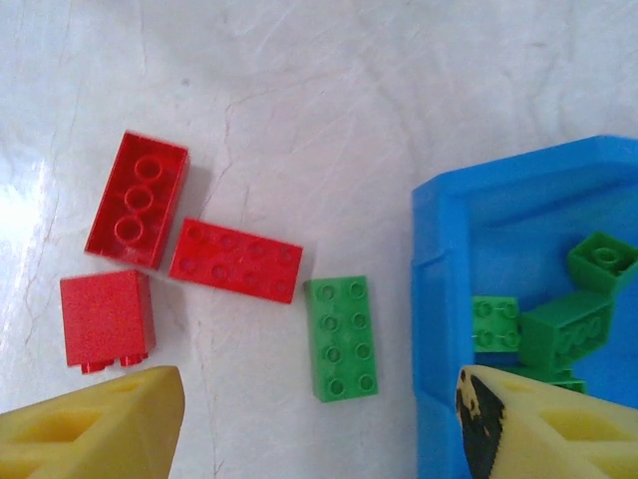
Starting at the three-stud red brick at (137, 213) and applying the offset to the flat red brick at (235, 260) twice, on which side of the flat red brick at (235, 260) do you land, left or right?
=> right
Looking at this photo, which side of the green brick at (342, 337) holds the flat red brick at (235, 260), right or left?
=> left
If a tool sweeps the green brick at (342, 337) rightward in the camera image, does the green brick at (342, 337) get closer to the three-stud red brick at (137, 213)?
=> no
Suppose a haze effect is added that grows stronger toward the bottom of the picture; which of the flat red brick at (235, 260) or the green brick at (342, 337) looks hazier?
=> the green brick
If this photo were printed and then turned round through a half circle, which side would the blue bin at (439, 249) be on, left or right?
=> left
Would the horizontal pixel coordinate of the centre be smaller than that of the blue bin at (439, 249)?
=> yes
